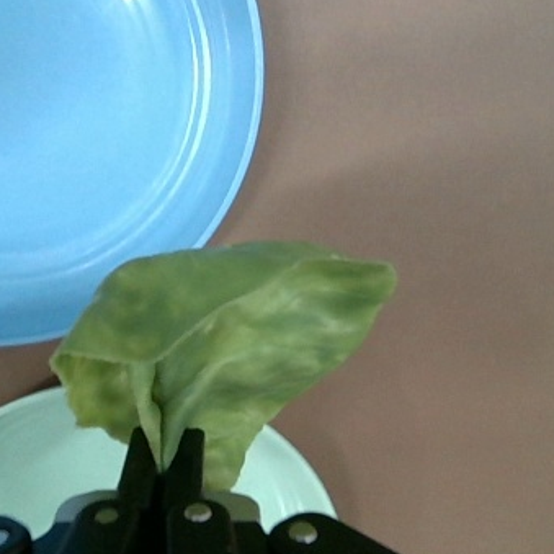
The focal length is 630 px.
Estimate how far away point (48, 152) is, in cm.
24.3
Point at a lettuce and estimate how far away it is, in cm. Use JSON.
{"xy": [223, 344], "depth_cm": 15.3}
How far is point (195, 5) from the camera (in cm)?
23.0
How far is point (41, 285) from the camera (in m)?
0.25
